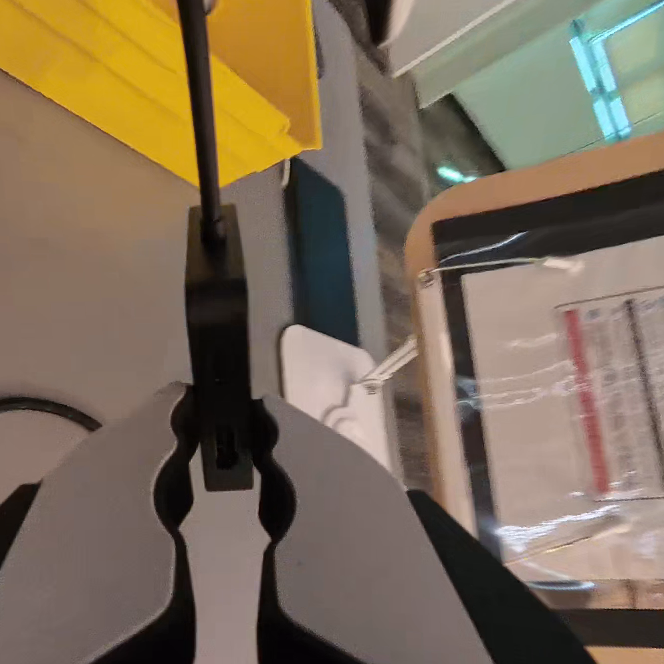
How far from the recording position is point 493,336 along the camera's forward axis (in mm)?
389

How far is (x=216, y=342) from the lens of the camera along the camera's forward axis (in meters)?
0.112

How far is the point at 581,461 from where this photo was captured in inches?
13.93

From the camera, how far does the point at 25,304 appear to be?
0.282 meters

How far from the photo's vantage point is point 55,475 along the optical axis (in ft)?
0.288

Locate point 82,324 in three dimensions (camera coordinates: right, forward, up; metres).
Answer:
(-0.151, 0.310, 0.004)

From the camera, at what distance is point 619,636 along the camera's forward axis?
31.8 centimetres

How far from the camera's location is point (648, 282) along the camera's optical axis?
383 millimetres

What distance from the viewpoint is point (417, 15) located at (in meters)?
3.402

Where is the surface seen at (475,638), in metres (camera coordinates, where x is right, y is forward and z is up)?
(0.018, 0.068, -0.040)

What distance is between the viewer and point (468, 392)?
0.378m
